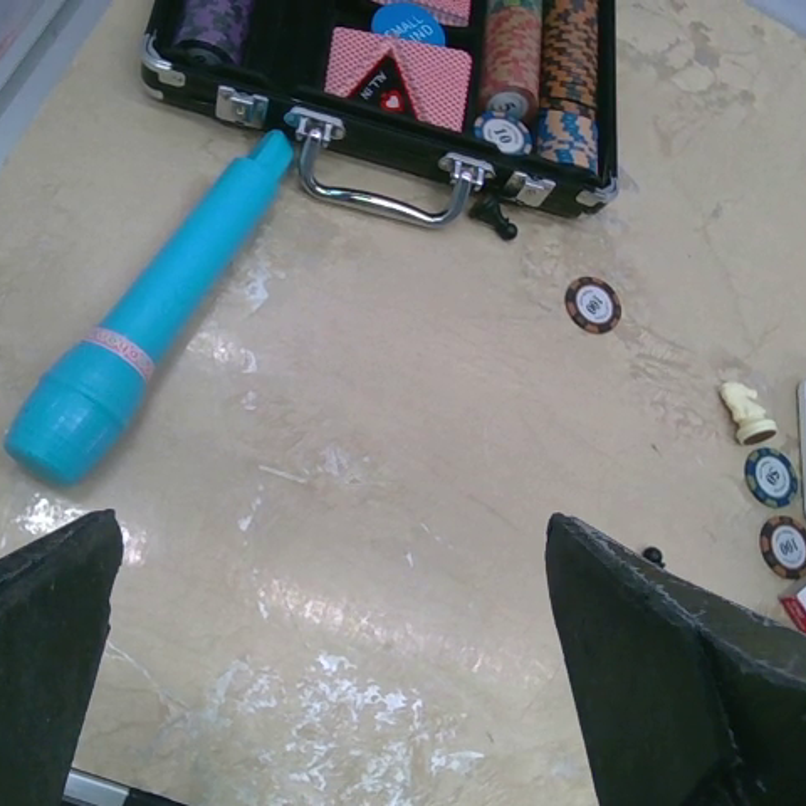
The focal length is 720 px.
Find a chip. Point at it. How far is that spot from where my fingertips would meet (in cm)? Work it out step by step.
Where the fingertips would meet: pixel (333, 528), depth ≈ 14.8 cm
Chip: pixel (788, 553), depth ≈ 45.2 cm
Ahead = object depth - fingertip depth = 45.2 - 14.8 = 30.4 cm
Right of the fingertips ≈ 27.0 cm
Down from the fingertips ≈ 6.7 cm
Distance = √(ahead² + right² + down²) = √(30.4² + 27.0² + 6.7²) = 41.2 cm
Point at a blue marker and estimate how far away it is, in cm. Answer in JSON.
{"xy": [81, 403], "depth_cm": 32.3}
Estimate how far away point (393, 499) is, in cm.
39.4
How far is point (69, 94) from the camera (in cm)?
41.3
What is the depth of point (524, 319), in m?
0.45
